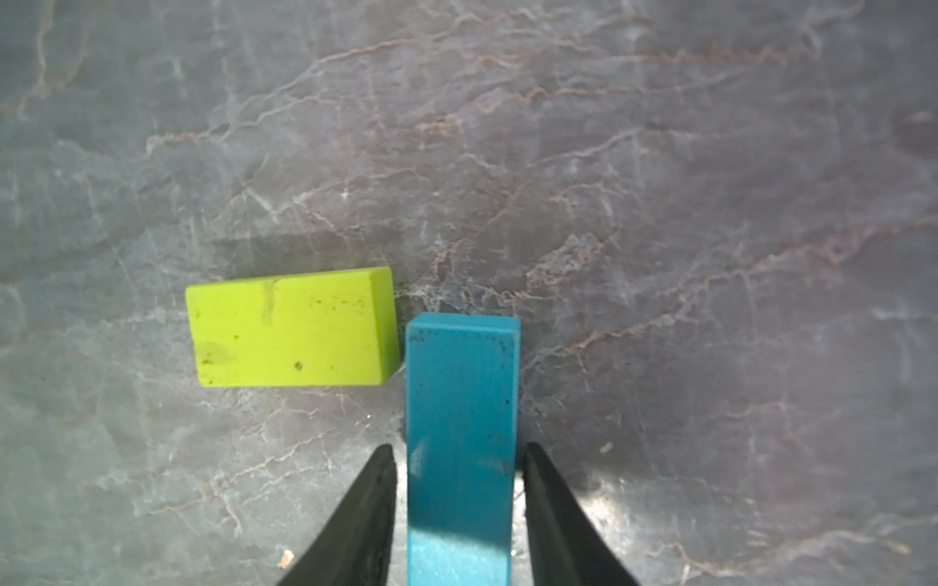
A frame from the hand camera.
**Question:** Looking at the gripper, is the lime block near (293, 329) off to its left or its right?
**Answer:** Left.

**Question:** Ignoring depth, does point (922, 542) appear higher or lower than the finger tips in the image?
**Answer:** Lower.

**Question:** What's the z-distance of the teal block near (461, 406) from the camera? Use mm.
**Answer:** 83 millimetres.

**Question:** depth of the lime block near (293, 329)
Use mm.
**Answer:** 92 millimetres.

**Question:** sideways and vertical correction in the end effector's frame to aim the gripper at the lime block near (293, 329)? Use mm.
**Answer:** 48 millimetres to the left, then 36 millimetres up.

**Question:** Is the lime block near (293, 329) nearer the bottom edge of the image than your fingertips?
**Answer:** No.

